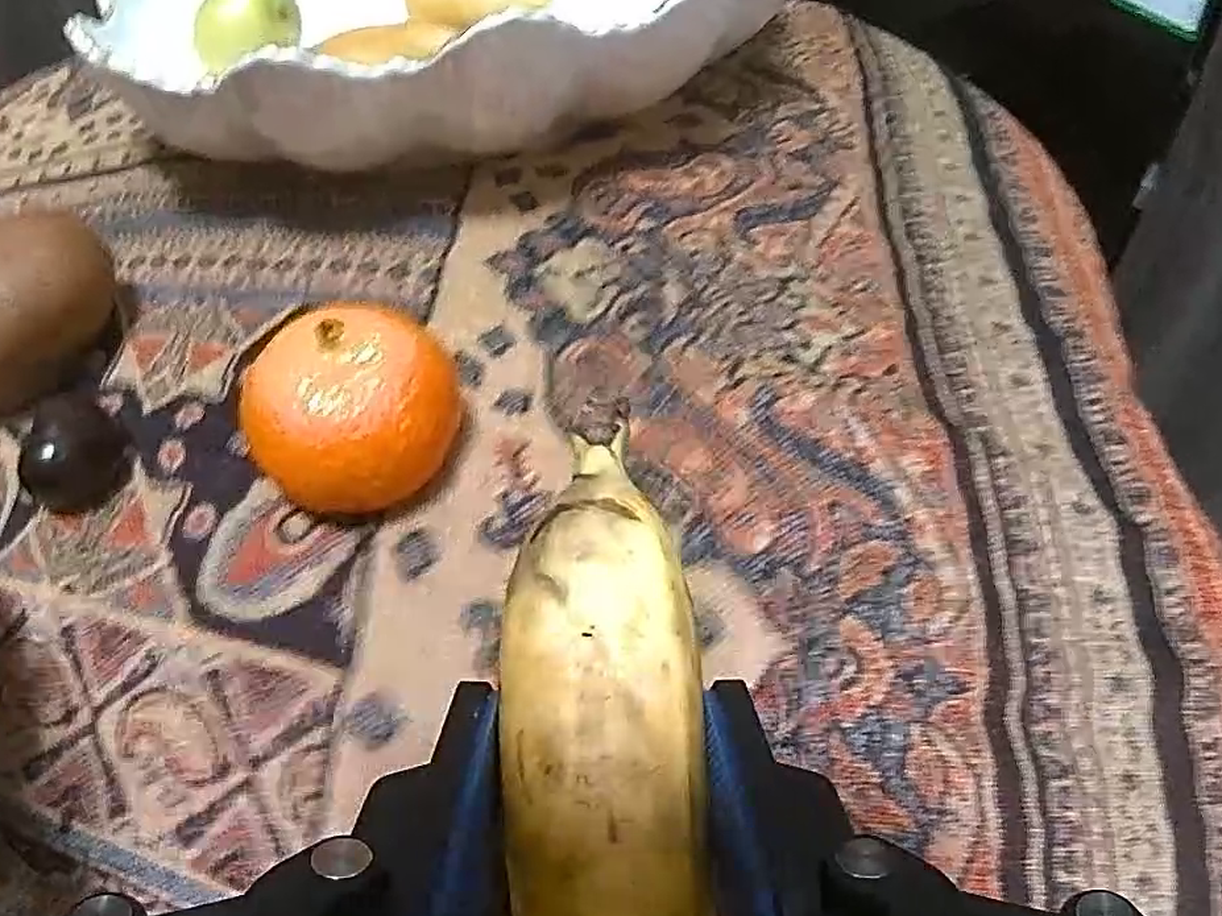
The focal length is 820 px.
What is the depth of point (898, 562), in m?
0.163
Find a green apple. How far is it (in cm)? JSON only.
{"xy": [245, 15], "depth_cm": 26.2}
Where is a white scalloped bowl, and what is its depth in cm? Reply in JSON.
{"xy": [686, 8], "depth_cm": 19.5}
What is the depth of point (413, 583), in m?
0.164
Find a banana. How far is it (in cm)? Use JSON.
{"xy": [597, 633], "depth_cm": 11.1}
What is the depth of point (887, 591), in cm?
15.9
